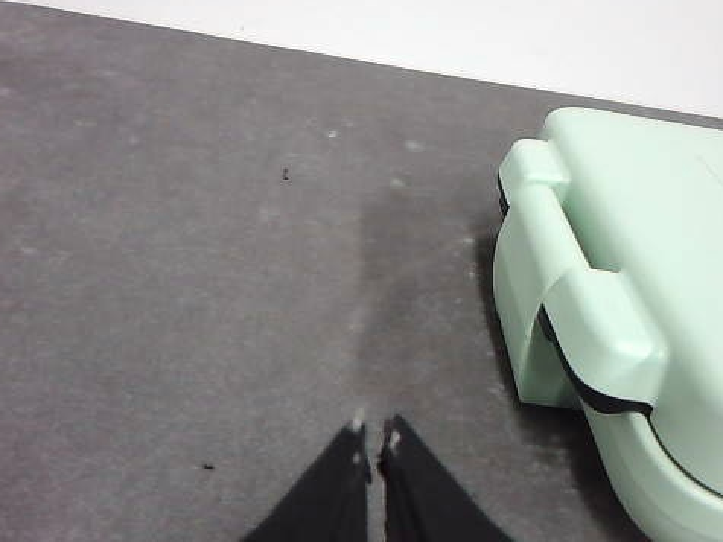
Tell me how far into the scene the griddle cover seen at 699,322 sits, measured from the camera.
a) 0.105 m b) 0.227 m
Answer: b
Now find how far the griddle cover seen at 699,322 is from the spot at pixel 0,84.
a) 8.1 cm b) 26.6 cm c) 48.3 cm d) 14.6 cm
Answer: c
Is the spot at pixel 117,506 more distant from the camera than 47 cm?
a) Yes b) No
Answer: b
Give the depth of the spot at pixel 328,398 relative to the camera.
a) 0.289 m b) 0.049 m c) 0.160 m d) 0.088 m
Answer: a
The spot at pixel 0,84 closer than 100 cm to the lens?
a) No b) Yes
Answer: b
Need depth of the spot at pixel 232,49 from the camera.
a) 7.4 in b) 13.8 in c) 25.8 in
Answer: c
